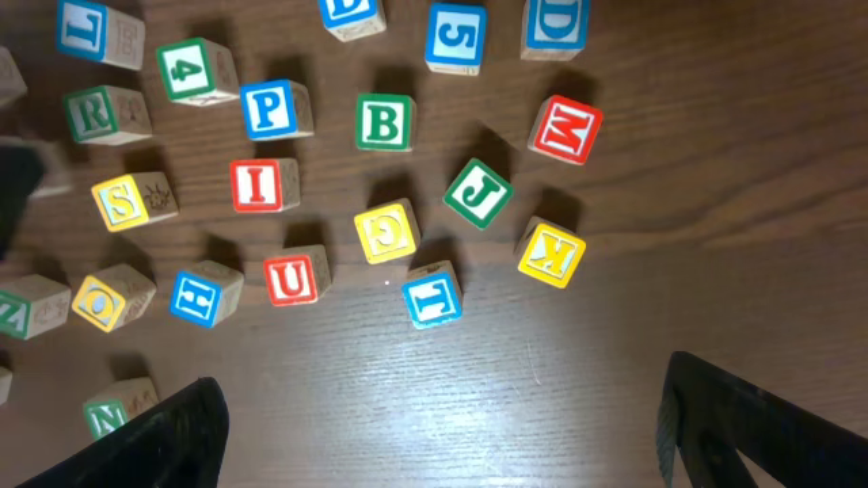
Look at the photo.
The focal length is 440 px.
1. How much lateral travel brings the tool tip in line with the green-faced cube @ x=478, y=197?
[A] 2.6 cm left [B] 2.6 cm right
B
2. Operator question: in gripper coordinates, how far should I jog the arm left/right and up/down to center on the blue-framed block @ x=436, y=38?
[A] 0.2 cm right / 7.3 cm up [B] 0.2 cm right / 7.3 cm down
A
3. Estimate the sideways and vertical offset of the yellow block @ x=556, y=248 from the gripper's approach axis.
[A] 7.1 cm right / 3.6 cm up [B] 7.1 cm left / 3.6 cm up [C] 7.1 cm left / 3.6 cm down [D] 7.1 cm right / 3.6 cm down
D
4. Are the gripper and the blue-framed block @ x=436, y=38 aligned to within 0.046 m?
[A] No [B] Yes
A
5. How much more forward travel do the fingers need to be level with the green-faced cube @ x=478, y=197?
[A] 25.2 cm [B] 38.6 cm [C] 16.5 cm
C
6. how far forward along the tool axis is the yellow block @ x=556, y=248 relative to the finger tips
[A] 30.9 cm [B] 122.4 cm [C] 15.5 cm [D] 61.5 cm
C
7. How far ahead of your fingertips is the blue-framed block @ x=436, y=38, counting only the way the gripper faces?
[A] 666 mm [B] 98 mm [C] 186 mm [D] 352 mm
C
